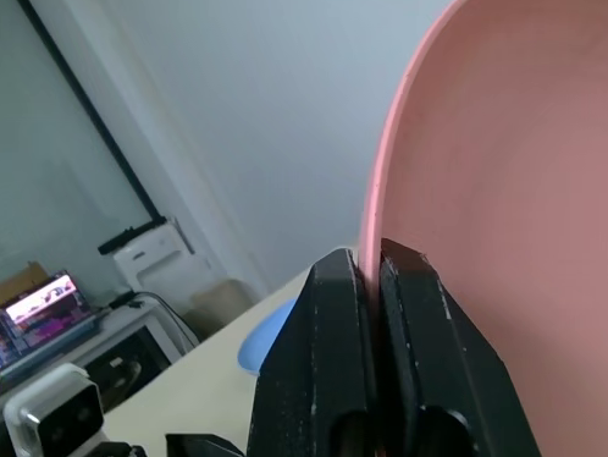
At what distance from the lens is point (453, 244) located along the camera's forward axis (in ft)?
0.384

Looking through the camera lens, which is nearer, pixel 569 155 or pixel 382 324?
pixel 382 324

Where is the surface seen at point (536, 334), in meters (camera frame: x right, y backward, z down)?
(0.059, -0.120, 0.027)

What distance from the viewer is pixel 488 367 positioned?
6.3 cm

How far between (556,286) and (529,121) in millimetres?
48

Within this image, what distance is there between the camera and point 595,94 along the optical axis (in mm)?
148

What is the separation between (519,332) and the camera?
118 mm

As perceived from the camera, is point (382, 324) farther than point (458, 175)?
No

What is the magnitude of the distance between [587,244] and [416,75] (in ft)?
0.259

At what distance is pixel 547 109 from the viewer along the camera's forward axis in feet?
0.459

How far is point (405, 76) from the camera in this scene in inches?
3.69

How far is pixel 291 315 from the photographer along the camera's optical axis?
0.237 feet

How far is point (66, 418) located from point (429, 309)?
28.7 centimetres

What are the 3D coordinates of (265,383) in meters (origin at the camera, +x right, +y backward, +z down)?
(-0.005, -0.064, 0.020)

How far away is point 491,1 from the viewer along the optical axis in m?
0.115

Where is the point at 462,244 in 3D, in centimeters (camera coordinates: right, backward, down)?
(3.9, -11.9, 0.4)

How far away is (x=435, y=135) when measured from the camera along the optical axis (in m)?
0.115

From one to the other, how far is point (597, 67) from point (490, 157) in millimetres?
55

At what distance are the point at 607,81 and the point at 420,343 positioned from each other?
0.132m

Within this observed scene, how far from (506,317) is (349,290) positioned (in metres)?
0.064
